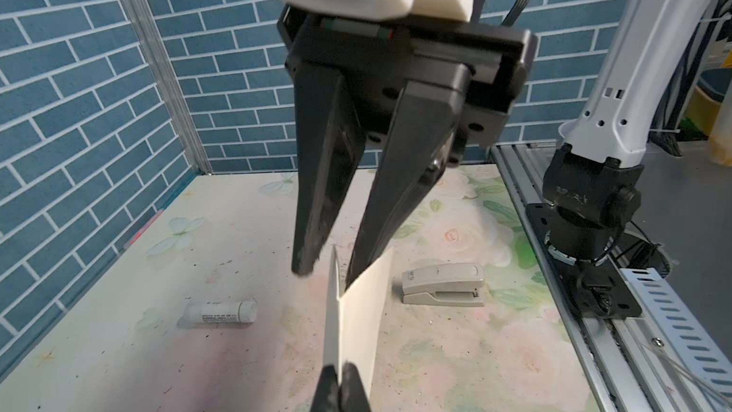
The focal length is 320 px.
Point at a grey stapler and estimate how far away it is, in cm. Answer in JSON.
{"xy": [443, 285], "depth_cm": 41.2}
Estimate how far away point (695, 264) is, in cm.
41.6
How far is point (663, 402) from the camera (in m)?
0.308
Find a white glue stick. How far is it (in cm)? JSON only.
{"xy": [218, 312], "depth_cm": 44.1}
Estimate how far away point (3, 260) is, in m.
0.461
